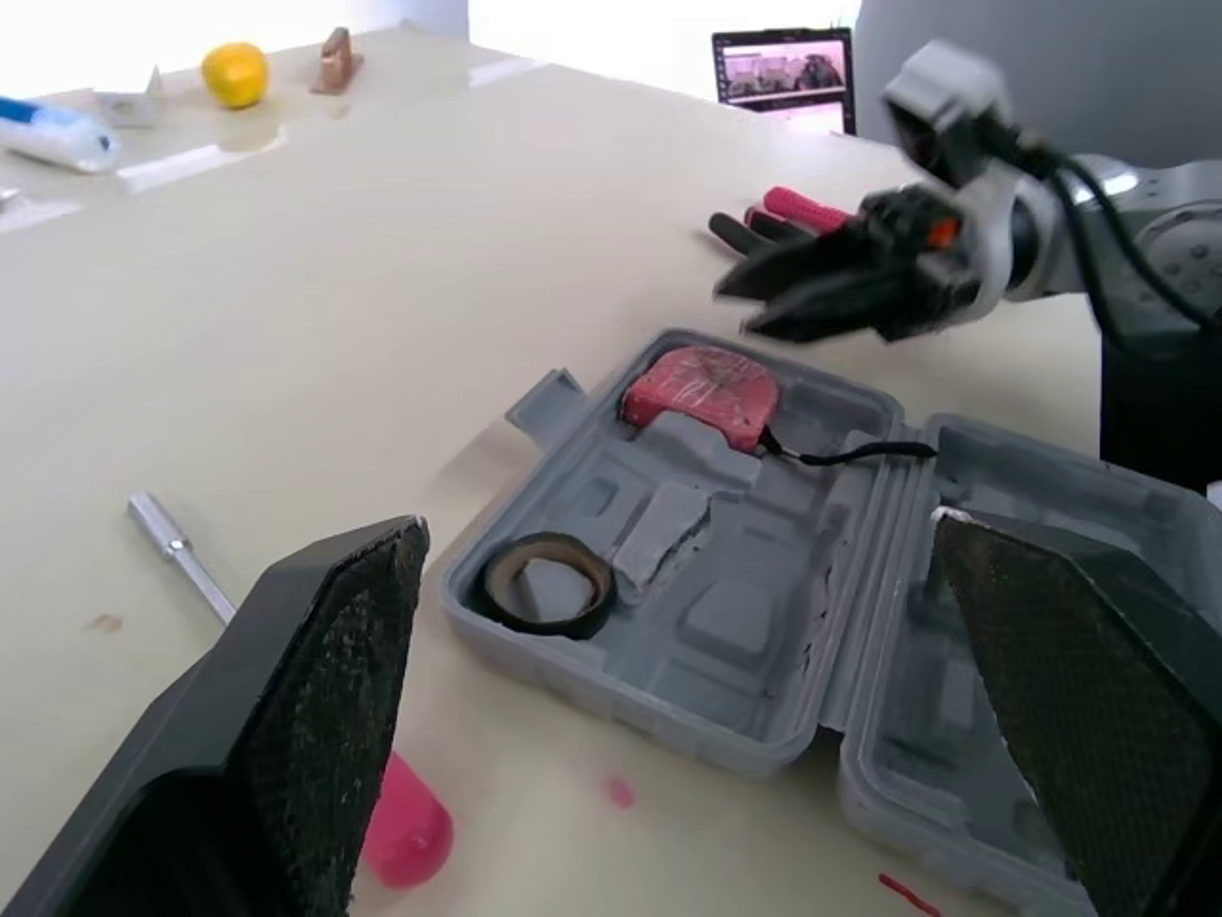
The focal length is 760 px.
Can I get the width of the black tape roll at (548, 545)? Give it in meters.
Approximately 0.041 m.
